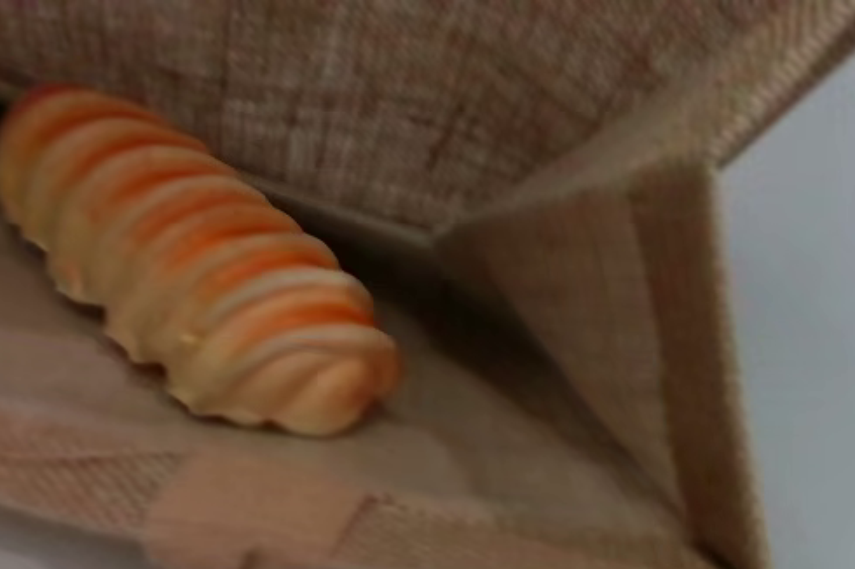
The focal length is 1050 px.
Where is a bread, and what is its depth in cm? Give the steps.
Location: (203, 262)
Endpoints: (116, 344), (255, 190)
Apparent size = sqrt((255 - 116)^2 + (344 - 190)^2) = 207 px
Actual size: about 5.2 cm
Depth = focal length * actual size / apparent size = 1050 * 5.2 / 207 = 26.4 cm
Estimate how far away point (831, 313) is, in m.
0.369
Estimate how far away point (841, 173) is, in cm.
36.6
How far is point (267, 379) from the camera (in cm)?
23.4
